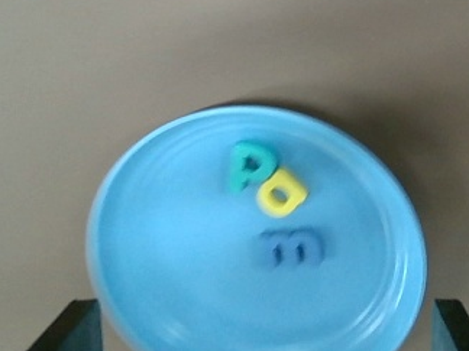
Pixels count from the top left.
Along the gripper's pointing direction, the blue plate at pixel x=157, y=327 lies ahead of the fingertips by 180 millimetres.
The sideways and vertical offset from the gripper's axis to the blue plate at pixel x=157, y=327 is 83 millimetres left and 97 millimetres down.
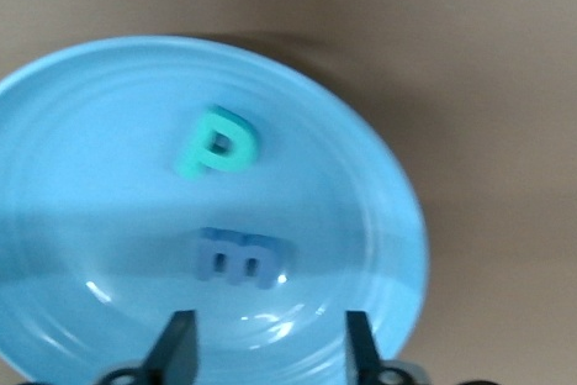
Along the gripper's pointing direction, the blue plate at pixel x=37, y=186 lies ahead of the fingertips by 34 millimetres.
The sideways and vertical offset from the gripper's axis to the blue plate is 97 millimetres left and 46 millimetres up.
